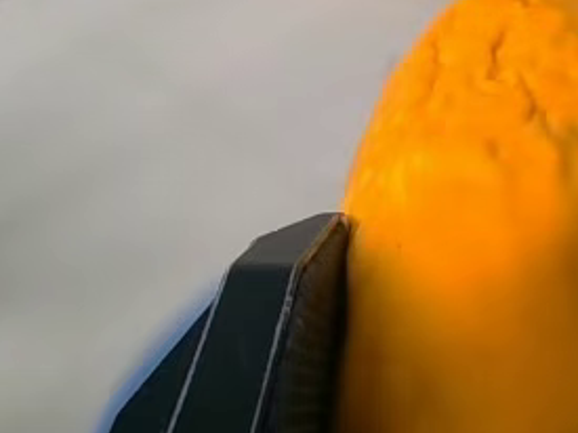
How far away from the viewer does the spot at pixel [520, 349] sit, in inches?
2.9 inches.
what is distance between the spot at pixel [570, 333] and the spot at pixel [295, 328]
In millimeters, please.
25 millimeters.
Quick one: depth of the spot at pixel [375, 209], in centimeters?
9.0 centimeters.
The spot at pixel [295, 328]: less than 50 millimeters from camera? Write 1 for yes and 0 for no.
0
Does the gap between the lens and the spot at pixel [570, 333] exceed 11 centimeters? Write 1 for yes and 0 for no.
0
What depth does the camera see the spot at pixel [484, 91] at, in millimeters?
92 millimeters.
